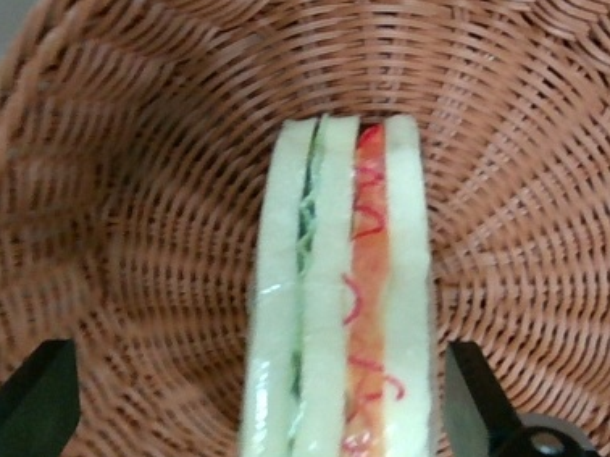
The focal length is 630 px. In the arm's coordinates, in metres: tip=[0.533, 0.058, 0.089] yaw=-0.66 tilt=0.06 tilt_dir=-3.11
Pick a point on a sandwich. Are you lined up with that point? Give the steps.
Sandwich: pixel (336, 336)
Where the gripper would land: (272, 324)
Offset right in the picture ≈ 0.019 m
Offset up in the picture ≈ -0.002 m
Picture right, in the arm's axes = (cos(yaw), sin(yaw)) = (cos(-0.66), sin(-0.66)) = (0.790, -0.613)
Picture up, in the arm's axes = (-sin(yaw), cos(yaw)) = (0.613, 0.790)
Move = offset right * picture right + offset up * picture up = 0.019 * (0.790, -0.613) + (-0.002) * (0.613, 0.790) = (0.014, -0.013) m
New position = tip + move = (0.533, 0.058) + (0.014, -0.013) = (0.547, 0.045) m
Distance to move = sqrt(0.014^2 + (-0.013)^2) = 0.019 m
Lined up (within 0.02 m)? 0.019 < 0.02, so yes
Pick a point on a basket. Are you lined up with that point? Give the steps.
Basket: pixel (115, 126)
Where the gripper would land: (272, 324)
Offset right in the picture ≈ -0.062 m
Offset up in the picture ≈ 0.047 m
Picture right, in the arm's axes = (cos(yaw), sin(yaw)) = (cos(-0.66), sin(-0.66)) = (0.790, -0.613)
Picture up, in the arm's axes = (-sin(yaw), cos(yaw)) = (0.613, 0.790)
Move = offset right * picture right + offset up * picture up = -0.062 * (0.790, -0.613) + 0.047 * (0.613, 0.790) = (-0.020, 0.075) m
New position = tip + move = (0.533, 0.058) + (-0.020, 0.075) = (0.513, 0.133) m
Distance to move = sqrt((-0.020)^2 + 0.075^2) = 0.078 m
Lined up (within 0.02 m)? 0.078 >= 0.02, so no
